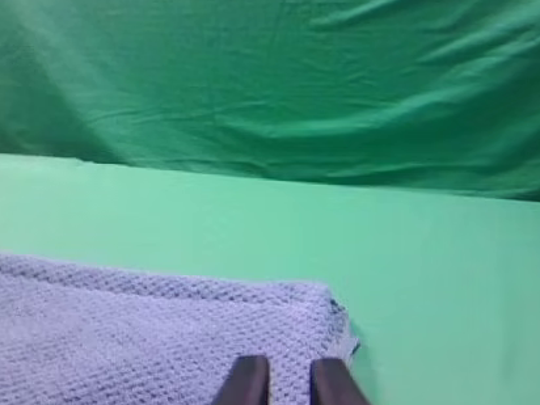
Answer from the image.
Given pixel [400, 312] and pixel [97, 388], return the one closer to the camera.
Answer:
pixel [97, 388]
distance from camera to pixel [220, 34]?
Answer:
roughly 79.5 cm
What distance is pixel [84, 68] from the camera at?
Answer:
roughly 88.3 cm
Report the depth value at pixel [340, 60].
Answer:
roughly 75.1 cm
So how far away from us is pixel [312, 241] in this picture?
Answer:
roughly 63.1 cm
Distance, pixel [97, 388] to pixel [220, 34]?
Answer:
roughly 50.8 cm
How far does the camera sit from pixel [413, 150]?
Answer:
roughly 75.4 cm
For the log: distance between pixel [340, 60] and pixel [312, 241]?
Answer:
roughly 23.8 cm
